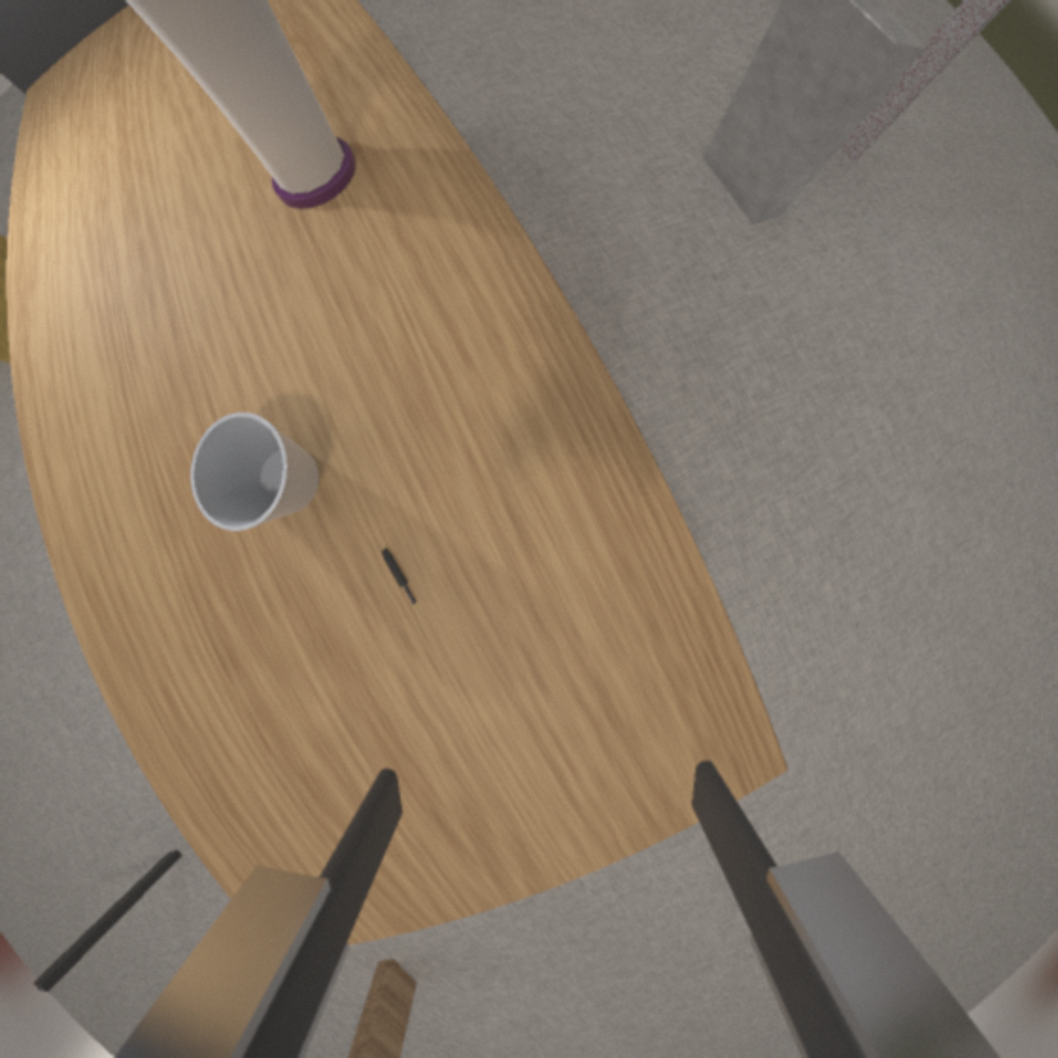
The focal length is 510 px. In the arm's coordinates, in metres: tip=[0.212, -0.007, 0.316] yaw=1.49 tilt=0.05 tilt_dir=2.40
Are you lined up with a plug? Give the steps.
Plug: pixel (397, 573)
Spot straight below the gripper: (530, 606)
Gap right in the picture ≈ -0.110 m
Gap up in the picture ≈ 0.031 m
Picture right, in the arm's axes = (cos(yaw), sin(yaw)) = (cos(1.49), sin(1.49)) = (0.081, 0.997)
Picture up, in the arm's axes = (-sin(yaw), cos(yaw)) = (-0.997, 0.081)
Move = gap right × picture right + gap up × picture up = -0.110 × (0.081, 0.997) + 0.031 × (-0.997, 0.081) = (-0.040, -0.107) m
Target = tip + move = (0.212, -0.007) + (-0.040, -0.107) = (0.172, -0.114) m
Length of the move = √((-0.040)² + (-0.107)²) = 0.114 m
Lined up (within 0.02 m)? 0.114 ≥ 0.02, so no
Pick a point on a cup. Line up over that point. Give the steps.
Cup: pixel (250, 473)
Spot straight below the gripper: (530, 606)
Gap right in the picture ≈ -0.243 m
Gap up in the picture ≈ 0.122 m
Picture right, in the arm's axes = (cos(yaw), sin(yaw)) = (cos(1.49), sin(1.49)) = (0.081, 0.997)
Picture up, in the arm's axes = (-sin(yaw), cos(yaw)) = (-0.997, 0.081)
Move = gap right × picture right + gap up × picture up = -0.243 × (0.081, 0.997) + 0.122 × (-0.997, 0.081) = (-0.141, -0.232) m
Target = tip + move = (0.212, -0.007) + (-0.141, -0.232) = (0.071, -0.239) m
Length of the move = √((-0.141)² + (-0.232)²) = 0.271 m
Already lined up (within 0.02 m)? 0.271 ≥ 0.02, so no
